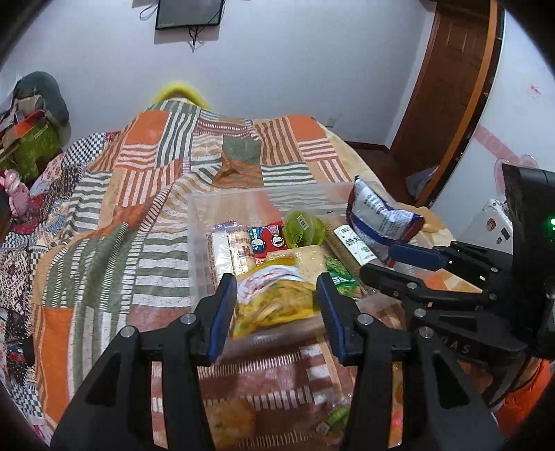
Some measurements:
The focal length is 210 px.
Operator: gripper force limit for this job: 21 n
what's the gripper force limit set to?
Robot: 21 n
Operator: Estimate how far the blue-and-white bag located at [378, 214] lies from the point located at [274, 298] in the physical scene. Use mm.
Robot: 160
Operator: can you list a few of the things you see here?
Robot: clear bin, snack packages, patterned cloth, door, black gripper
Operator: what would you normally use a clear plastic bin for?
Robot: it's for storing things and keeping them together.
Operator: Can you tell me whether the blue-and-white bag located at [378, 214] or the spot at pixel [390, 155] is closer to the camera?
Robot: blue-and-white bag located at [378, 214]
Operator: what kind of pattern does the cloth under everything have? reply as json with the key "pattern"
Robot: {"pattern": "patchwork"}
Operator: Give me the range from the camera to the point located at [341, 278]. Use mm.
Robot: 197
